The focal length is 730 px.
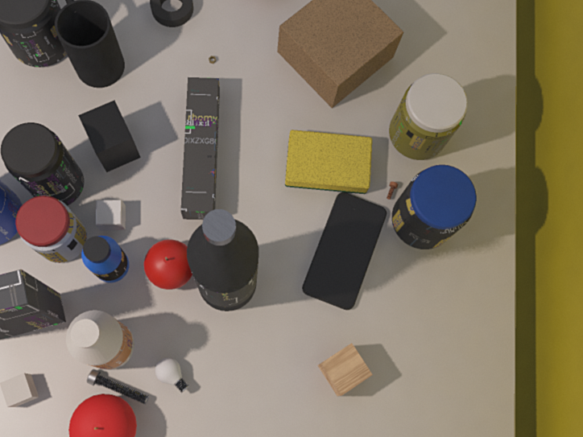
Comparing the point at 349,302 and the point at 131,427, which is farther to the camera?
the point at 349,302

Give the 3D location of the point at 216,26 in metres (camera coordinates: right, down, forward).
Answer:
(-0.107, -0.274, 1.036)

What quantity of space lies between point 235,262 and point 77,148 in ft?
1.211

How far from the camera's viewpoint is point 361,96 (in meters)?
1.022

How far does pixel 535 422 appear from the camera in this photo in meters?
0.962

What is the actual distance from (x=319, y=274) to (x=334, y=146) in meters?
0.171

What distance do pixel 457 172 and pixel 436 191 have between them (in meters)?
0.037

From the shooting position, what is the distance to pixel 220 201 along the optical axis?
3.184 feet

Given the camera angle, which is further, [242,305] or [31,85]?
[31,85]

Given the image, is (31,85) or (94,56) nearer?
(94,56)

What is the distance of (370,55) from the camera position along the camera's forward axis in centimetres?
95.7

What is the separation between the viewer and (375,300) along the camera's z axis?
94.9cm

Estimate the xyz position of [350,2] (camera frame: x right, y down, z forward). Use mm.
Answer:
(79, -290, 975)

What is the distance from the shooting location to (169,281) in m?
0.891

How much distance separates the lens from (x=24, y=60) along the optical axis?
985 millimetres

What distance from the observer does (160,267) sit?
34.87 inches

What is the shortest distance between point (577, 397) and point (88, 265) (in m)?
0.592

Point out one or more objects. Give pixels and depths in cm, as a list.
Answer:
- jar (42, 162): 82.5 cm
- box (338, 40): 96.0 cm
- bottle (105, 258): 84.5 cm
- block (109, 136): 90.7 cm
